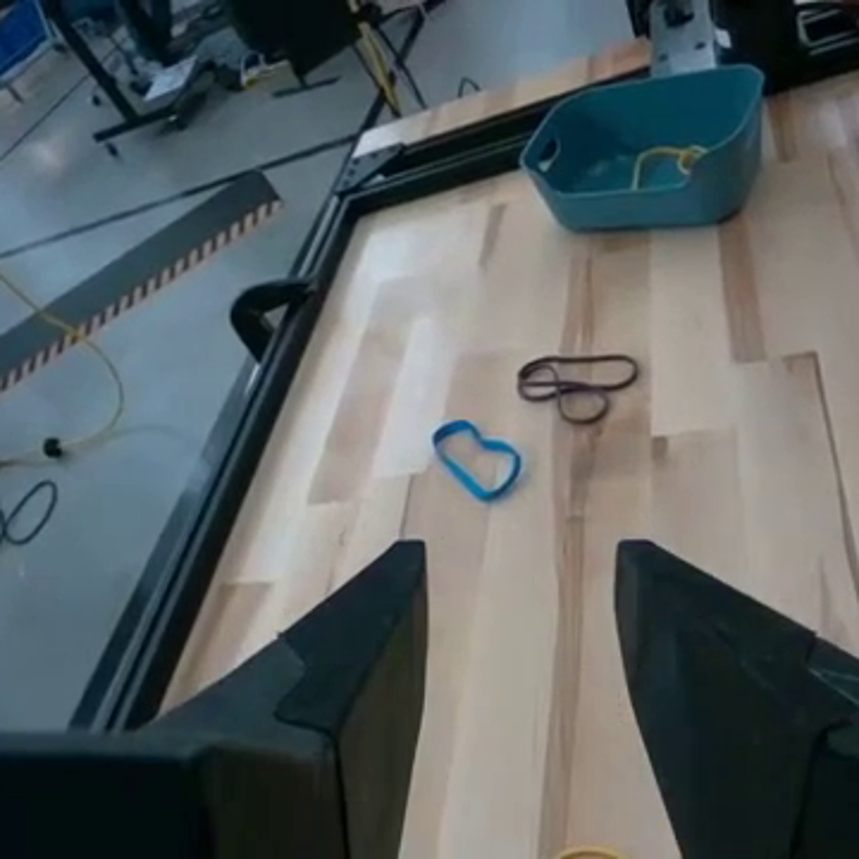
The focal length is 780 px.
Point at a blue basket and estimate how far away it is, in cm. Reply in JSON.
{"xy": [681, 110], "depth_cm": 55.8}
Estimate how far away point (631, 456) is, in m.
0.410
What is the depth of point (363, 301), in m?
0.622
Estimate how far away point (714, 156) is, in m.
0.469
